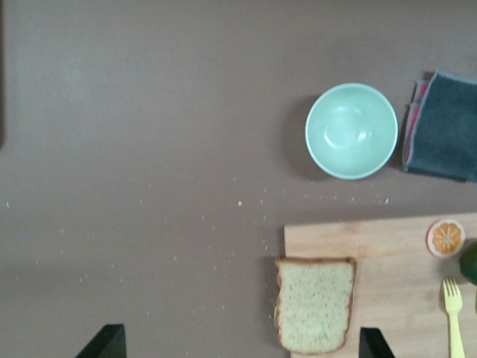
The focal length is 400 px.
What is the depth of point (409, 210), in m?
0.58
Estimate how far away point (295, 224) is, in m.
0.57
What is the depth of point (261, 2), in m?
0.53
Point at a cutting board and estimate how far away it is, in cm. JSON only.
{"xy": [398, 297], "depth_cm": 58.3}
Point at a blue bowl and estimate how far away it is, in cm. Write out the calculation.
Location: (350, 131)
Opposite edges: (351, 83), (351, 179)
Size in the image = 179 - 83 = 96 px
Actual size ≈ 12.1 cm
Depth = focal length * actual size / size in the image = 400 * 12.1 / 96 = 50.4 cm
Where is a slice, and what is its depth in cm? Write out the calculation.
Location: (314, 301)
Opposite edges: (275, 306), (350, 306)
Size in the image = 350 - 275 = 75 px
Actual size ≈ 10.6 cm
Depth = focal length * actual size / size in the image = 400 * 10.6 / 75 = 56.5 cm
